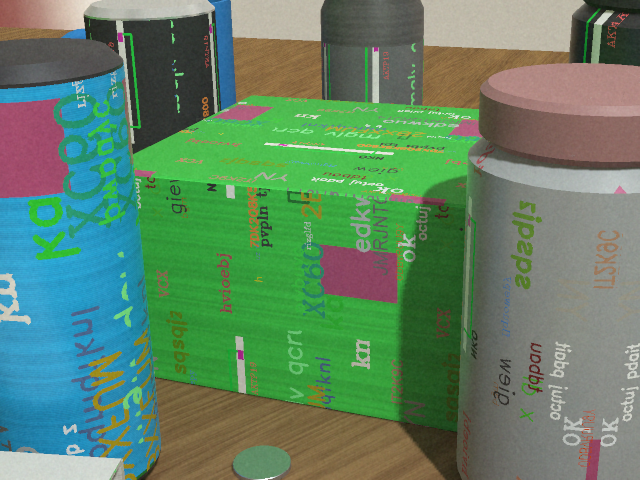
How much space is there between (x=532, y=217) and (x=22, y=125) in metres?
0.130

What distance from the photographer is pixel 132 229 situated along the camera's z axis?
0.264 m

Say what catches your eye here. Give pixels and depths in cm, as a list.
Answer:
- coin (262, 463): 29.5 cm

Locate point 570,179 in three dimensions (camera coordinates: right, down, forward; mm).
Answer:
(60, -15, 221)

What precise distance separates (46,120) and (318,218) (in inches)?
3.94

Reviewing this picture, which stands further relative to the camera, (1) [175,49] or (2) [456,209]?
(1) [175,49]

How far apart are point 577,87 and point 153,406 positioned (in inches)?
6.23

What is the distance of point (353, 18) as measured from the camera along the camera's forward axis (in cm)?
46.9

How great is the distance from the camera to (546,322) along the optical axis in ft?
0.768

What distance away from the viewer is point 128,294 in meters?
0.265

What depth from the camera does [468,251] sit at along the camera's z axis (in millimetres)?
254

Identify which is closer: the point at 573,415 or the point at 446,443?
the point at 573,415

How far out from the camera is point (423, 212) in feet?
0.944

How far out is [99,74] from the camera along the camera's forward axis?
240 mm

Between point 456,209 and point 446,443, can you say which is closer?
point 456,209

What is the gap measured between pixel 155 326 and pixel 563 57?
435.5 cm

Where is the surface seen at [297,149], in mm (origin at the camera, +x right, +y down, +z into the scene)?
(-8, -34, 346)

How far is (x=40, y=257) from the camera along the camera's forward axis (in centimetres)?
24.5
